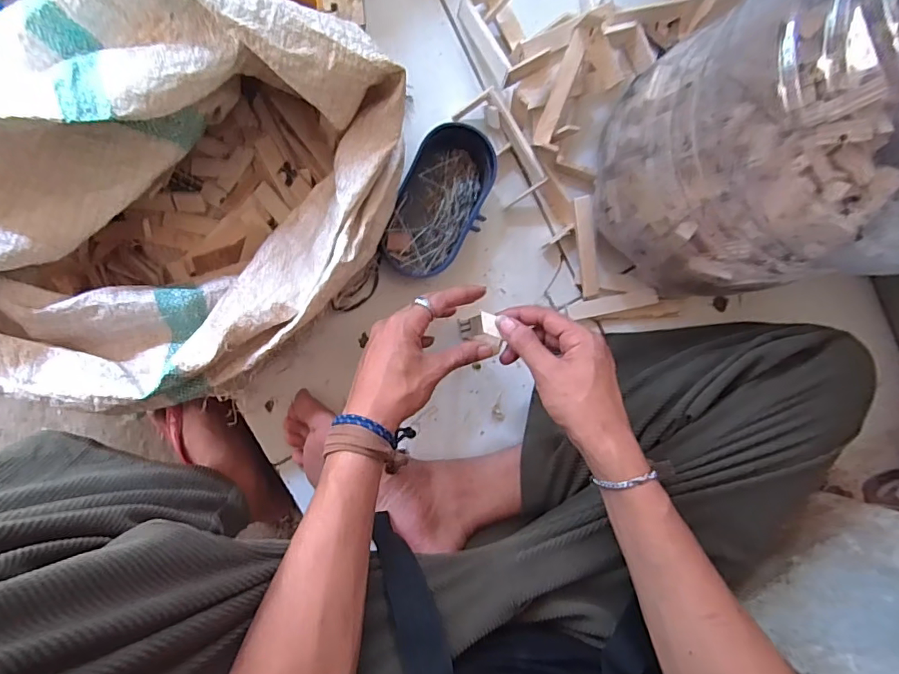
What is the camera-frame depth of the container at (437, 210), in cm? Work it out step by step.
Edges: (469, 124), (412, 278)
Physical size parallel to the image plane ~ 17.3 cm
Size in pixels = sqrt((469 - 412)**2 + (278 - 124)**2) = 164 px
Focal length ~ 500 px
Depth = focal length * physical size / size in pixels = 500 * 17.3 / 164 = 52.7 cm
